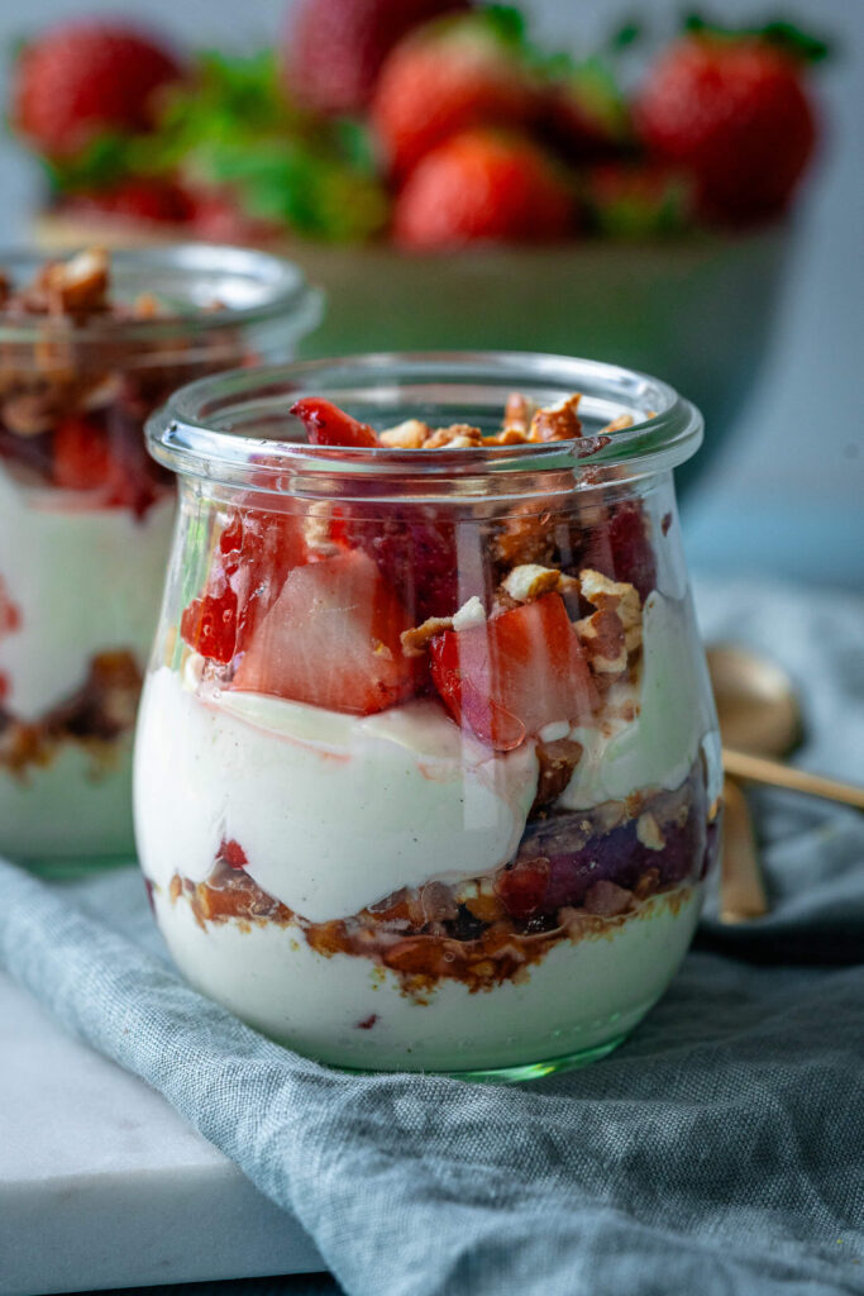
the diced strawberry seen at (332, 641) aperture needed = 2.1 cm
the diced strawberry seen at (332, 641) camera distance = 29.4 cm
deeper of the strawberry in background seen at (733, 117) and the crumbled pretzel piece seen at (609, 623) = the strawberry in background
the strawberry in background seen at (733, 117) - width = 3.5 cm
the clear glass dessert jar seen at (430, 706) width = 7.0 cm
